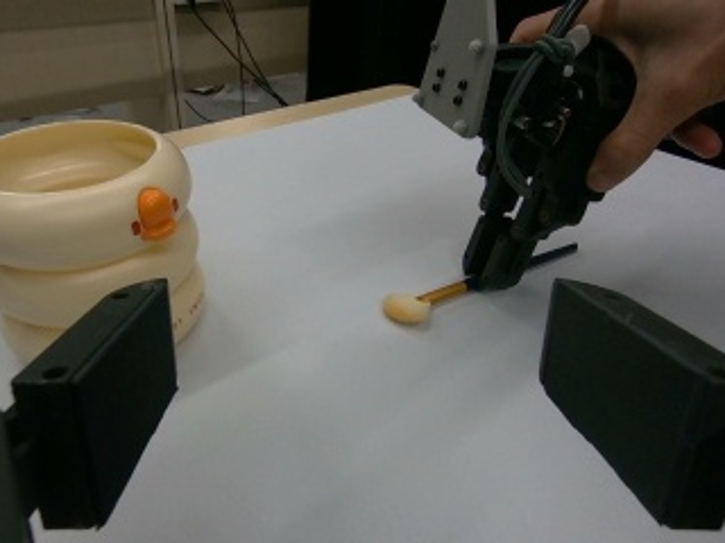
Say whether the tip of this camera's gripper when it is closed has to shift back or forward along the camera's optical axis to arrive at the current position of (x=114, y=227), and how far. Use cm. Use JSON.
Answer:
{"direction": "forward", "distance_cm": 7.2}

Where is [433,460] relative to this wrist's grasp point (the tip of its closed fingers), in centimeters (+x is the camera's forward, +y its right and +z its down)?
(10.3, 3.1, 7.5)

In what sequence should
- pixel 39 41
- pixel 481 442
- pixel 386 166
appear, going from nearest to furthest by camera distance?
pixel 481 442 → pixel 386 166 → pixel 39 41

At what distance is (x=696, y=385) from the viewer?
69mm

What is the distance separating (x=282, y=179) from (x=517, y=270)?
0.703 feet

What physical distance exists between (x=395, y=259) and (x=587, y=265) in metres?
0.14

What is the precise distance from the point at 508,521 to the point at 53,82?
5.427 ft

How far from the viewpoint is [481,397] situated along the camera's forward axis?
24.9 centimetres

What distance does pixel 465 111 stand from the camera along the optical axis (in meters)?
0.24

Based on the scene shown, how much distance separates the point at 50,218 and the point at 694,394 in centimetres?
19.6

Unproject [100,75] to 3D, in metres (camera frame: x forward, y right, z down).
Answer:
(1.440, -0.806, -0.604)

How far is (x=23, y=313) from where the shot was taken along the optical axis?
196 millimetres

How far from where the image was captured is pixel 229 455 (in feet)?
0.68

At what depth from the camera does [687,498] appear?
2.88 inches

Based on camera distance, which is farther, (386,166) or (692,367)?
(386,166)

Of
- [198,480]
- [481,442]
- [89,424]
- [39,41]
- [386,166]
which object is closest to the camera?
[89,424]

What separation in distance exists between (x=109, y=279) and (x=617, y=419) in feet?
0.61

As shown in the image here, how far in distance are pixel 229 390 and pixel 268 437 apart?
1.33 inches

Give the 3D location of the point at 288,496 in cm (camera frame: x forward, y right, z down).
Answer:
(19.6, -3.0, 9.1)

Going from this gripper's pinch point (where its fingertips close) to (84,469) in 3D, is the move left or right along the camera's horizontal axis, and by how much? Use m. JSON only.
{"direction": "left", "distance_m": 0.038}

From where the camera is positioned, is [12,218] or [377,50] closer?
[12,218]

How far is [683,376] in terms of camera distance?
0.07 meters

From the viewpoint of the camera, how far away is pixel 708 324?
0.32 m

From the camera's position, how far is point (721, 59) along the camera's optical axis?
0.735 ft

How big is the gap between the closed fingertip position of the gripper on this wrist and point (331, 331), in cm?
16.5

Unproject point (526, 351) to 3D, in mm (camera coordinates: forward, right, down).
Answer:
(279, 89, 44)

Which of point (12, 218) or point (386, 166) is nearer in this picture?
point (12, 218)
